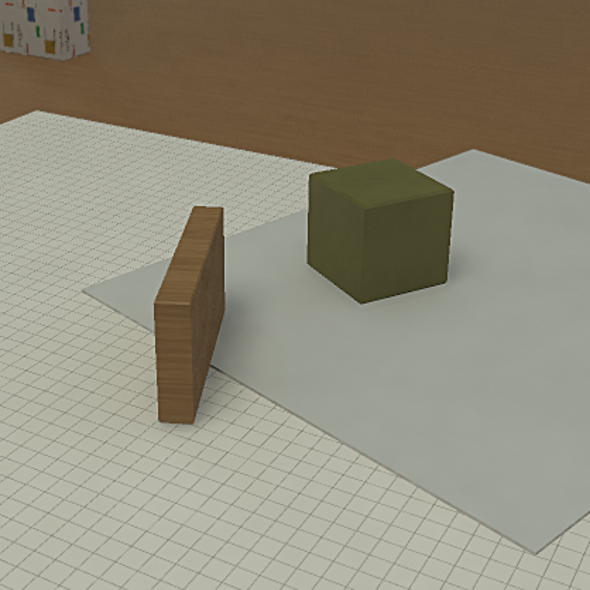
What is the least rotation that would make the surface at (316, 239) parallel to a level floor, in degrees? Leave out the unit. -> 90
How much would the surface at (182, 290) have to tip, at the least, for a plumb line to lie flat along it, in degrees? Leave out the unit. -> 90
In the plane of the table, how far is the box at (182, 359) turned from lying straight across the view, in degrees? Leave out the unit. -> 86
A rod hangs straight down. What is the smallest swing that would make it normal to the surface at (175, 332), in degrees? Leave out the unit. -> 90
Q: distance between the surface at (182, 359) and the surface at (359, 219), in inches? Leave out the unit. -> 5.9
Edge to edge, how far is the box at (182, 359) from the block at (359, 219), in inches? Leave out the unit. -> 2.7
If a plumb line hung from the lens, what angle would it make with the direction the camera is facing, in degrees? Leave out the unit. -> 63
